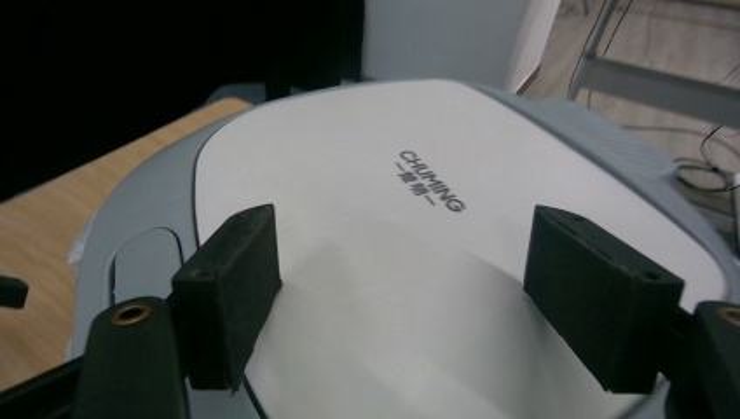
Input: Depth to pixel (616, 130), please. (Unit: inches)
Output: About 6.9 in.
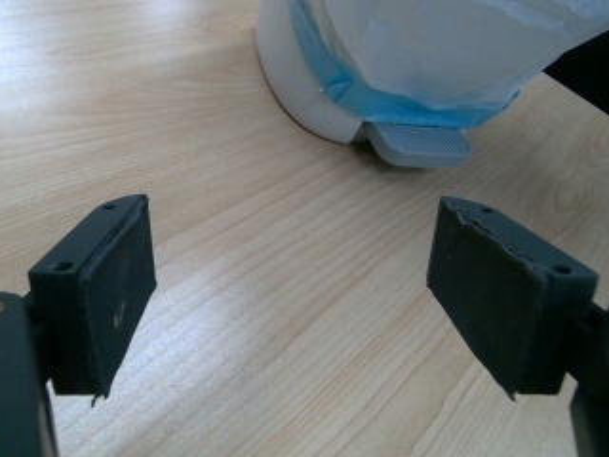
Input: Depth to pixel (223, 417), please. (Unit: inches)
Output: About 6.2 in.
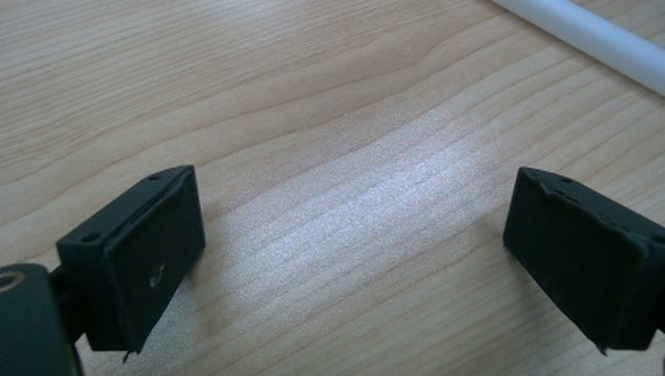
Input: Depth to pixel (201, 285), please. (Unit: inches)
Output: About 3.7 in.
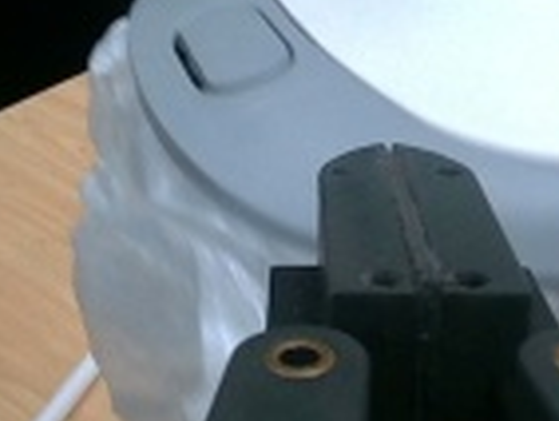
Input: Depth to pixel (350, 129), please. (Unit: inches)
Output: About 6.2 in.
